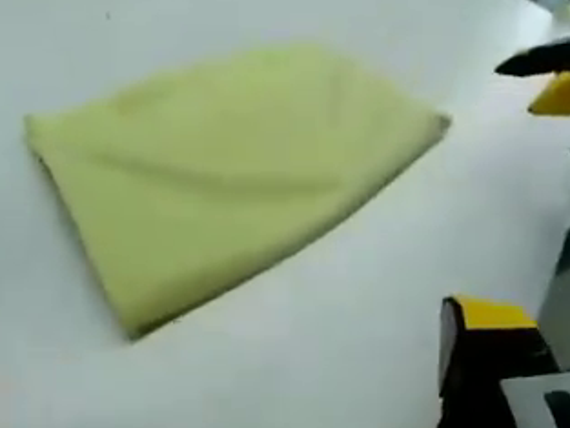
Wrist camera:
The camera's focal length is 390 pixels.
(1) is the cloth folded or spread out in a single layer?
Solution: it looks folded over.
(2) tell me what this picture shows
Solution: a folded yellow-green cloth lies on a white surface, with black and yellow gripper fingers at the right edge.
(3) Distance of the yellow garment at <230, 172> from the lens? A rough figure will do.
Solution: 0.29 m
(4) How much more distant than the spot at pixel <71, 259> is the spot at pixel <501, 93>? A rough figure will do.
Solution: 0.29 m
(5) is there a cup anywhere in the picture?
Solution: no, there's no cup in view.
